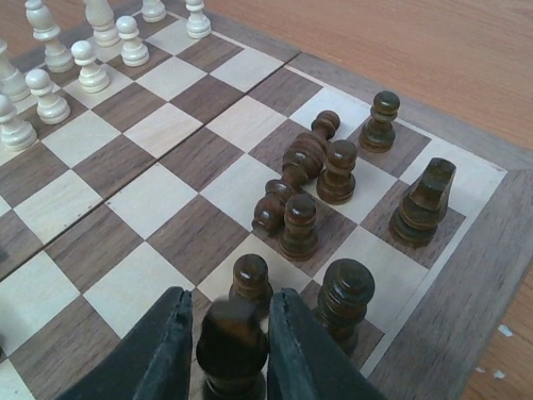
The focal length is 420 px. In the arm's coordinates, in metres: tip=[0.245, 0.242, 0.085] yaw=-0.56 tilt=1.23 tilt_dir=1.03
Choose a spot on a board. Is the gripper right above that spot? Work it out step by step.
Board: at (154, 198)
Spot straight below the gripper: (234, 305)
Gap right in the picture ≈ -0.038 m
Gap up in the picture ≈ 0.070 m
Picture right, in the arm's axes = (cos(yaw), sin(yaw)) = (cos(-0.56), sin(-0.56)) = (0.847, -0.531)
Picture up, in the arm's axes = (-sin(yaw), cos(yaw)) = (0.531, 0.847)
Move = gap right · picture right + gap up · picture up = -0.038 · (0.847, -0.531) + 0.070 · (0.531, 0.847) = (0.005, 0.079) m
Goal = tip + move = (0.245, 0.242) + (0.005, 0.079) = (0.250, 0.321) m
Length of the move = √(0.005² + 0.079²) = 0.079 m
Lined up (within 0.02 m)? 0.079 ≥ 0.02, so no
